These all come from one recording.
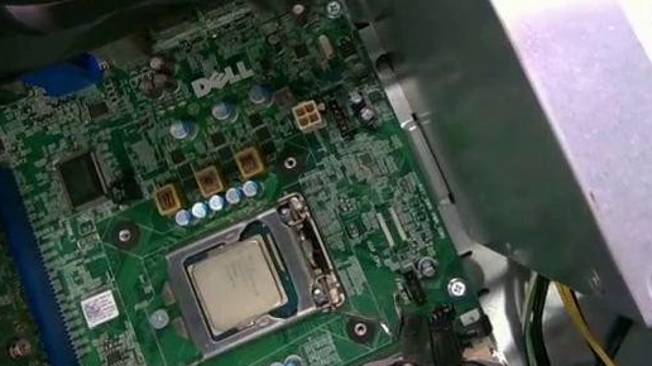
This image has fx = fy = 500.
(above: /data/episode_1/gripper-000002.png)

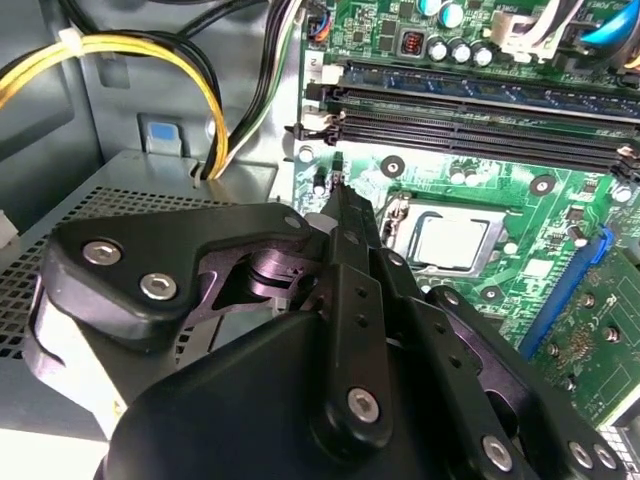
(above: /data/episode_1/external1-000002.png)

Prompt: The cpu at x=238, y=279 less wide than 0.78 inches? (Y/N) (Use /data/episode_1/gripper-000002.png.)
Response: N

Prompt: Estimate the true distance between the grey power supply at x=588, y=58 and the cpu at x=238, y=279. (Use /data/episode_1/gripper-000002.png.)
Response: 6.8 inches

